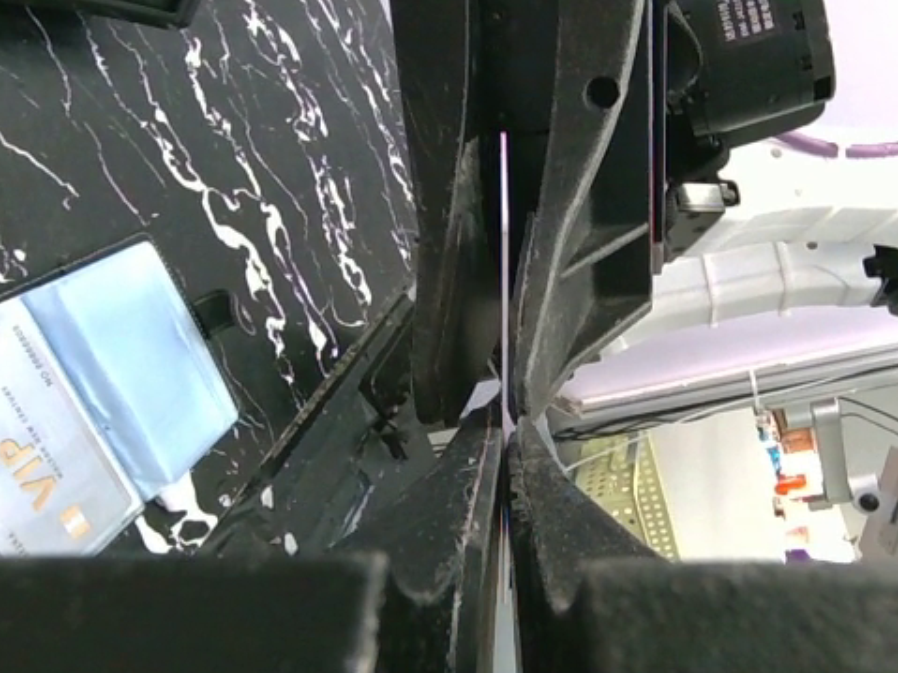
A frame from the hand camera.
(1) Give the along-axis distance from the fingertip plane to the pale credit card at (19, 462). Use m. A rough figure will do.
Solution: 0.04m
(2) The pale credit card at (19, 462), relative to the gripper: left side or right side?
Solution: left
